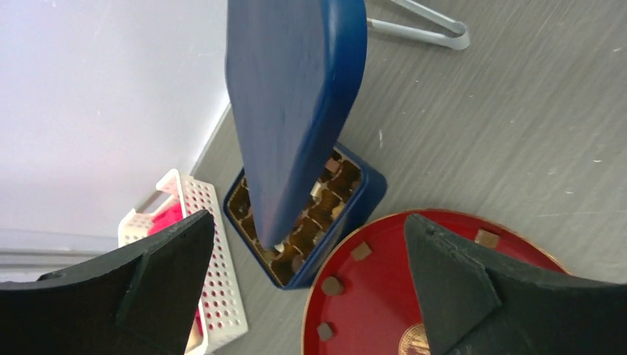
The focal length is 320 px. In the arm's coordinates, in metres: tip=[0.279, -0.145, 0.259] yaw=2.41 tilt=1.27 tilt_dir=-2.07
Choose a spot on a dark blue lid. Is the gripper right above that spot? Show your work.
Dark blue lid: at (296, 41)
Where the gripper would land: (452, 254)
Error right in the image ≈ 0.026 m (as if seen from straight overhead; perspective puts the point's pixel left of the landing spot)
Error up in the image ≈ 0.057 m
Image right, in the arm's axes = (cos(yaw), sin(yaw)) = (cos(2.41), sin(2.41)) = (-0.744, 0.668)
Image up, in the arm's axes = (-sin(yaw), cos(yaw)) = (-0.668, -0.744)
Move = error right × image right + error up × image up = 0.026 × (-0.744, 0.668) + 0.057 × (-0.668, -0.744) = (-0.057, -0.025) m
Target = tip + move = (0.279, -0.145) + (-0.057, -0.025) = (0.222, -0.170) m
Length of the move = √((-0.057)² + (-0.025)²) = 0.062 m
Lined up (within 0.02 m)? 0.062 ≥ 0.02, so no
